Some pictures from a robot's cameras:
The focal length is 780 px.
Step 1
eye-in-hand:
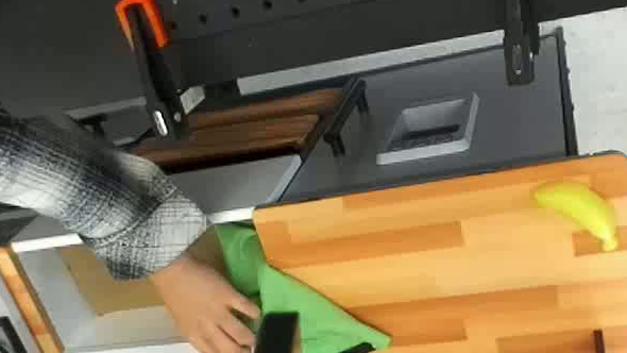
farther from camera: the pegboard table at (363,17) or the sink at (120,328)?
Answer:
the sink
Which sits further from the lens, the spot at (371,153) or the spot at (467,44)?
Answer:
the spot at (467,44)
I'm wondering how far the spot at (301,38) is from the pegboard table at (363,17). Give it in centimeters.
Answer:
5.1 cm
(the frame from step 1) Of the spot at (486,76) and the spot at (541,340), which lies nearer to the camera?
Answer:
the spot at (541,340)
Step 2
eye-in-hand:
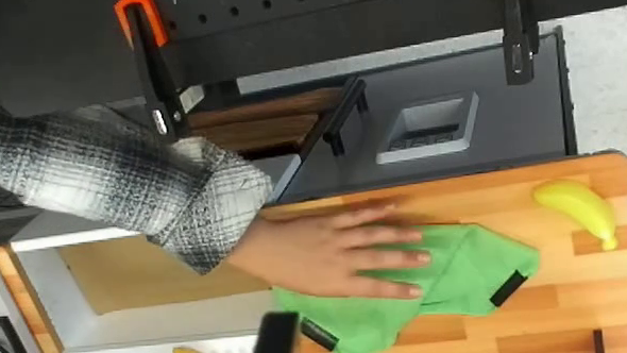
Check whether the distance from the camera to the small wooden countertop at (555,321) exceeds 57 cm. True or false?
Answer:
true
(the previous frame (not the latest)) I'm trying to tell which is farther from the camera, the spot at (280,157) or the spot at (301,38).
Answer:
the spot at (280,157)
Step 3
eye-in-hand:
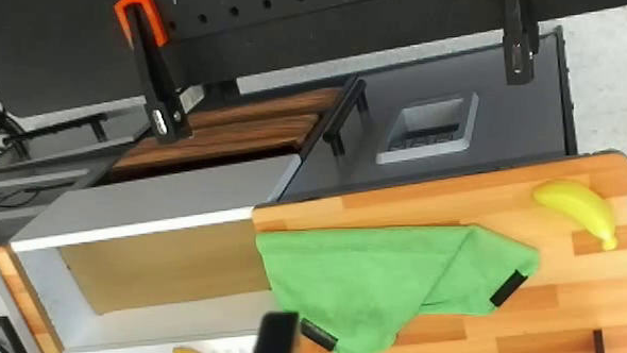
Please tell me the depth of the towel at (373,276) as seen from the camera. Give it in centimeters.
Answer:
81.3 cm
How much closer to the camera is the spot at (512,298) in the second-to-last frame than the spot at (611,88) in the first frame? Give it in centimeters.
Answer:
46.5 cm
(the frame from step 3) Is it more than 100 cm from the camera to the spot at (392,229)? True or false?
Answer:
false
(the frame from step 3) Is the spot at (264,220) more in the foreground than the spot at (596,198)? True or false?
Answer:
false
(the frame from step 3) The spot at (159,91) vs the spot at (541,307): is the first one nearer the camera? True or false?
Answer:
true
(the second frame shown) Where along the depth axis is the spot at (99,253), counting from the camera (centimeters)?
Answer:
106.4 cm
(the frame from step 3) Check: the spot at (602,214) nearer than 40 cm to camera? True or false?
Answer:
false
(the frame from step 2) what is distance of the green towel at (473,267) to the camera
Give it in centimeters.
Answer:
78.5 cm
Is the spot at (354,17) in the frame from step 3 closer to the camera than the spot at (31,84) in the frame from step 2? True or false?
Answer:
true
